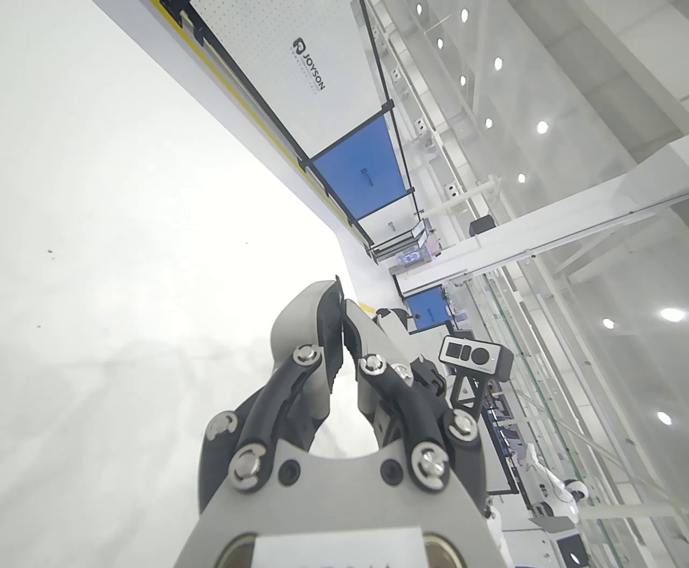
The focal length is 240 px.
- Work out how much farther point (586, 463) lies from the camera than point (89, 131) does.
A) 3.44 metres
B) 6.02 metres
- A
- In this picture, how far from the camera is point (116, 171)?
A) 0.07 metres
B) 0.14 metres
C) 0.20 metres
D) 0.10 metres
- C
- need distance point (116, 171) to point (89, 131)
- 0.03 metres
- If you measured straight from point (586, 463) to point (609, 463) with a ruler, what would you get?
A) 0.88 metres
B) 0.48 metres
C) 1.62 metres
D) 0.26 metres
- D
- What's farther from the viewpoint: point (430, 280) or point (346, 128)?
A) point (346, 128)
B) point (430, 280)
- B
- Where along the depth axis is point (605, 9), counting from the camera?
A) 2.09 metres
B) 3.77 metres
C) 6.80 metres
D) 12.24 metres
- A
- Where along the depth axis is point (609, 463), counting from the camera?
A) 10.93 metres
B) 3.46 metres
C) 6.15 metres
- B
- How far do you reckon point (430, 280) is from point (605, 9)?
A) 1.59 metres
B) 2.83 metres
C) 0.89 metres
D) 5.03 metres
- B
